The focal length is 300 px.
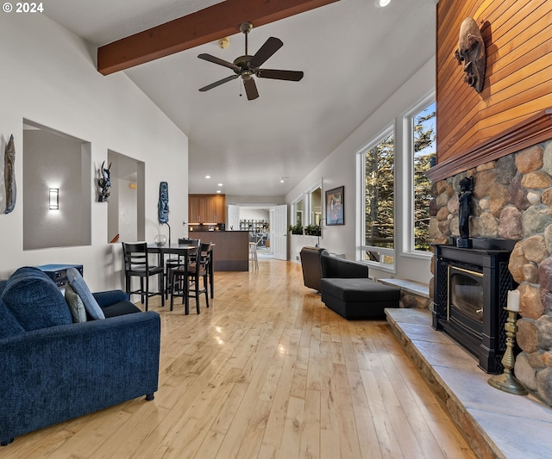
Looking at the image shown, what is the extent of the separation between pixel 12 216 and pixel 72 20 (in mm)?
2036

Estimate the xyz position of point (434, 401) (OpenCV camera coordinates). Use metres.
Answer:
(1.01, 1.10, 1.94)

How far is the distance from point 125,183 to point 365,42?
5964 mm

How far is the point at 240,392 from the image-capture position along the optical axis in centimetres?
204

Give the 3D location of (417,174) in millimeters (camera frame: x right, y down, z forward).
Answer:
(1830, -716, 3941)

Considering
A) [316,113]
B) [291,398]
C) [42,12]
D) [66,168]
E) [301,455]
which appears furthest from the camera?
[316,113]

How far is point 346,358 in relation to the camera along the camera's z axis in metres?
2.58

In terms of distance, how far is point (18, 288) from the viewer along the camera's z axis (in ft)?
5.16

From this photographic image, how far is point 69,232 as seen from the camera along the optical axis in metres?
4.15

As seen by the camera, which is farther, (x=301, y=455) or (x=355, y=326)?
(x=355, y=326)

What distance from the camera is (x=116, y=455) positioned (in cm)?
147

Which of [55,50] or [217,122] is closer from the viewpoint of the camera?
[55,50]

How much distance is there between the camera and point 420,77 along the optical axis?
3613 millimetres

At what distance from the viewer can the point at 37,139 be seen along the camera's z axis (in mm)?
4035

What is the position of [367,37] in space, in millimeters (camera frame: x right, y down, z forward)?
(929, -1945, 3072)

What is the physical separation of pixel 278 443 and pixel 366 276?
322cm

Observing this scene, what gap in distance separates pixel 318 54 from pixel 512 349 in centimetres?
323

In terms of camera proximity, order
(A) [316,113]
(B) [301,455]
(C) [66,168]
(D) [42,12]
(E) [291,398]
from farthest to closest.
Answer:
(A) [316,113], (C) [66,168], (D) [42,12], (E) [291,398], (B) [301,455]

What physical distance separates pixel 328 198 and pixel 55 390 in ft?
21.2

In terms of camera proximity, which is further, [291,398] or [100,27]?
[100,27]

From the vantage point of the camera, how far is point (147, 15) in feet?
9.86

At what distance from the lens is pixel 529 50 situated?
1.70 meters

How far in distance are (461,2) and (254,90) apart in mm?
1869
